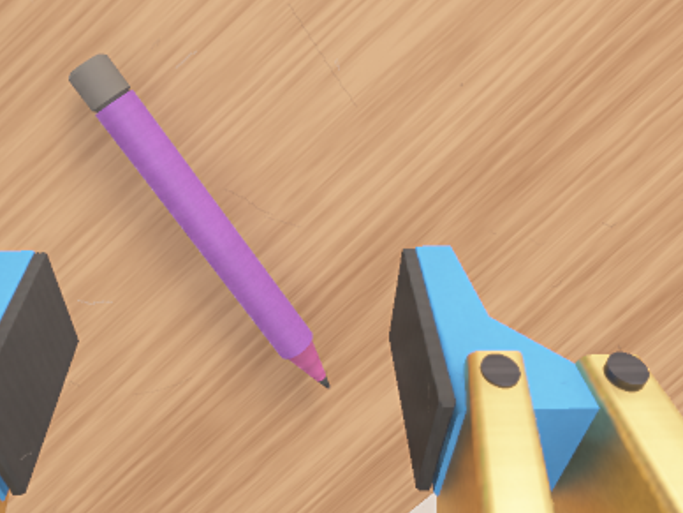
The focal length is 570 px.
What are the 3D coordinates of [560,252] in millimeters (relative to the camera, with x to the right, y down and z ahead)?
(63, -2, 173)

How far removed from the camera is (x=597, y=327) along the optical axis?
18.5 cm

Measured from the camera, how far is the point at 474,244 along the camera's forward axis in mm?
166

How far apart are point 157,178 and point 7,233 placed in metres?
0.043

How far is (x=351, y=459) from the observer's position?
18.1cm

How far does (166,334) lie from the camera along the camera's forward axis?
15.4 centimetres

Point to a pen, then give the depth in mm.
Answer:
(196, 210), 134 mm

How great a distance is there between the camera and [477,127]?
15.5cm

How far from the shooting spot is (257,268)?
145 mm

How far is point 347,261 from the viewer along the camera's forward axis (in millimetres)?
159

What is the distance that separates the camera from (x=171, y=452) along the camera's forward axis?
0.166 metres

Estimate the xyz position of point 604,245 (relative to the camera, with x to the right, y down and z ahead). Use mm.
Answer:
(77, -4, 176)
